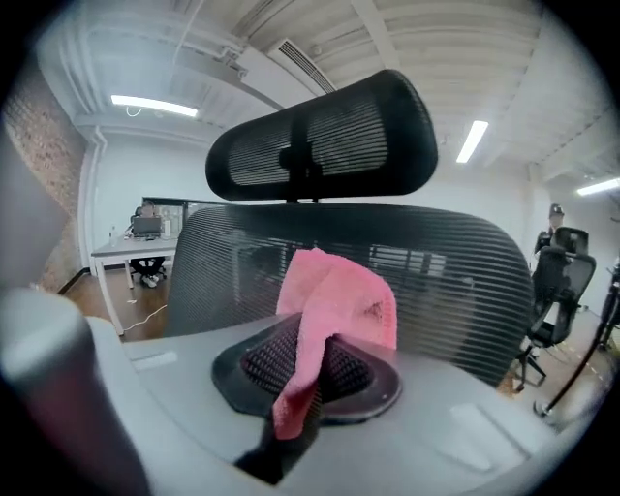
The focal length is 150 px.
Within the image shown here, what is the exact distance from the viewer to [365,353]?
62mm

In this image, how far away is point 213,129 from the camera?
2137 millimetres

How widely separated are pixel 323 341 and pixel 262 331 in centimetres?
4.0

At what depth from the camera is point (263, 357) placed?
6.2cm

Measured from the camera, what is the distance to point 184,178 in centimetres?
222.5

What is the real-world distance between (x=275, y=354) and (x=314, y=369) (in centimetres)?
3.7

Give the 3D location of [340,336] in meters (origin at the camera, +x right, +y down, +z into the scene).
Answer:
(0.018, 0.058, 0.081)

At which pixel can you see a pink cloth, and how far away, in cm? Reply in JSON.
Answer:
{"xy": [335, 310], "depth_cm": 9.3}

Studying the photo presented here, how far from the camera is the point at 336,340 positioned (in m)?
0.078

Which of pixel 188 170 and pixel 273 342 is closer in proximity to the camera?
pixel 273 342

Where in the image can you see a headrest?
(320,140)

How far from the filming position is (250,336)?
64 millimetres

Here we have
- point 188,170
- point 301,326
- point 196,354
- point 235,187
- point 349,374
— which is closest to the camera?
point 196,354

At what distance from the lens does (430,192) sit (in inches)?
98.93

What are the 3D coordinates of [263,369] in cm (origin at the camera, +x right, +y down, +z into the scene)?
(-2.6, 6.7, 6.1)

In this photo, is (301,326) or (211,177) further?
(211,177)

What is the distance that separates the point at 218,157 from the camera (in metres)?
0.208

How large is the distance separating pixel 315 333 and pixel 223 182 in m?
0.267

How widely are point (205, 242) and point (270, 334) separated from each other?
21.5 centimetres
